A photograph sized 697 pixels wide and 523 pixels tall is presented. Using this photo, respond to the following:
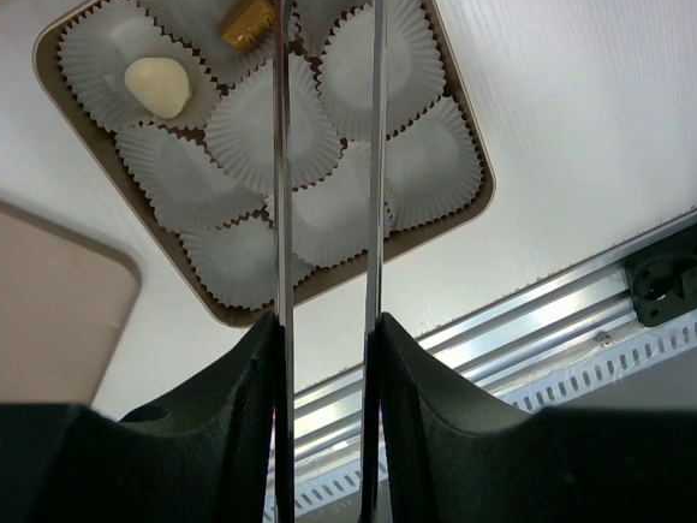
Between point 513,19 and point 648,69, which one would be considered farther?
point 648,69

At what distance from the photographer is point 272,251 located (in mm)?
309

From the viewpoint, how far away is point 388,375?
10.7 centimetres

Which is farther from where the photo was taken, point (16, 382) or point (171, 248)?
point (16, 382)

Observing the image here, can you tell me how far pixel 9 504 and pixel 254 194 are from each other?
26.0cm

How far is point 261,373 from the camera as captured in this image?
0.100 meters

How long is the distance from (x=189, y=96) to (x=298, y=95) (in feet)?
0.198

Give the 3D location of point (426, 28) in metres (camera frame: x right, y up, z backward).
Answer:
(0.041, 0.123, -0.249)

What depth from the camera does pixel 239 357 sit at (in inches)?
4.09

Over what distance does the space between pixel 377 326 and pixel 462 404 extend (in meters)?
0.054

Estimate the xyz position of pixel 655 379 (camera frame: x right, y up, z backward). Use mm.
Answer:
(272, -104, -418)

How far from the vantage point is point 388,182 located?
30.2 cm

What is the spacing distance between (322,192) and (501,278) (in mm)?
155

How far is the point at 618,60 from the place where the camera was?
297mm

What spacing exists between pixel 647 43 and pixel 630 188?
9.4 centimetres

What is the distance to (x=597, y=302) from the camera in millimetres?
377

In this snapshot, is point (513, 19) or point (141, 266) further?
point (141, 266)

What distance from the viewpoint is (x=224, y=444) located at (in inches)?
2.49

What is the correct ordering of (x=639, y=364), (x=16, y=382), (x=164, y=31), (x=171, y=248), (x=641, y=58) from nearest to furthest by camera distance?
(x=164, y=31) < (x=171, y=248) < (x=641, y=58) < (x=16, y=382) < (x=639, y=364)

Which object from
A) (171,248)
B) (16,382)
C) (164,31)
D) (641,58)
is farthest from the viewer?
(16,382)

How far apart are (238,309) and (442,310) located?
15.7 centimetres

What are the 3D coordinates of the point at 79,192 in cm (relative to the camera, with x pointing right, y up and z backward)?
(-17.1, 4.4, -29.5)

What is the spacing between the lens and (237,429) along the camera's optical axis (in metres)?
0.072
